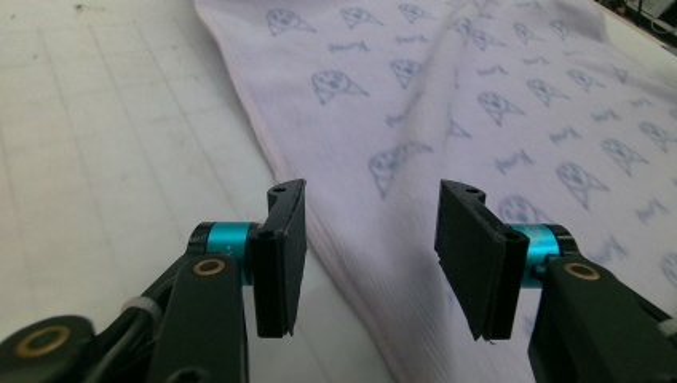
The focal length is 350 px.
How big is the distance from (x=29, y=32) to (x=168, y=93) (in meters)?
0.07

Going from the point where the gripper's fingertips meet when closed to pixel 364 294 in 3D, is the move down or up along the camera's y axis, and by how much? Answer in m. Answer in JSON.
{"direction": "down", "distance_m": 0.025}

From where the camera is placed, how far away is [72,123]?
130 millimetres

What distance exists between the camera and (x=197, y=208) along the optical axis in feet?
0.40

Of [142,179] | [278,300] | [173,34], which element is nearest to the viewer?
[278,300]

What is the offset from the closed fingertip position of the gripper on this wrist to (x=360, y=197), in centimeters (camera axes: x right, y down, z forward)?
(-0.2, -0.5, 1.7)

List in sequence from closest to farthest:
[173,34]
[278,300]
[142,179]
1. [278,300]
2. [142,179]
3. [173,34]

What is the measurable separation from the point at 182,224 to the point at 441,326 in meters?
0.09

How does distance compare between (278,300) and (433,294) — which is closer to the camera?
(278,300)

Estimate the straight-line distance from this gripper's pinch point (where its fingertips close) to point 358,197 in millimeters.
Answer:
18

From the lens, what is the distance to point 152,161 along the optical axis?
129 mm

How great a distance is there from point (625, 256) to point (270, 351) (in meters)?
0.17

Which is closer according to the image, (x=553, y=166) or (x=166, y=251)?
(x=166, y=251)

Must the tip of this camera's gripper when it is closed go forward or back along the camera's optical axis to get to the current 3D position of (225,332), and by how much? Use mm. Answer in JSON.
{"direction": "back", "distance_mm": 60}

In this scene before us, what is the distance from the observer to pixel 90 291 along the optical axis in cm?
9.8

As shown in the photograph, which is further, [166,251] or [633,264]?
[633,264]

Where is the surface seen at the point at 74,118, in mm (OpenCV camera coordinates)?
(-102, -28, 132)

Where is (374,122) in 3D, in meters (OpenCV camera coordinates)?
(0.017, -0.034, 0.171)

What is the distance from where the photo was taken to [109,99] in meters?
0.14

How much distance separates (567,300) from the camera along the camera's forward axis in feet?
0.20

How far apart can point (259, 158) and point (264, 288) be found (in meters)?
0.08

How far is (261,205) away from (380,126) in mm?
74

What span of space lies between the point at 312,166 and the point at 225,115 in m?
0.05

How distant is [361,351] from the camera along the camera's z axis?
106 mm

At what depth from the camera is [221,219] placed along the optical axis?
0.398 feet

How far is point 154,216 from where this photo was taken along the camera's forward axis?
4.58 inches

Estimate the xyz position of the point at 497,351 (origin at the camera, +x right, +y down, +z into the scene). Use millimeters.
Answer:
(45, 46, 98)
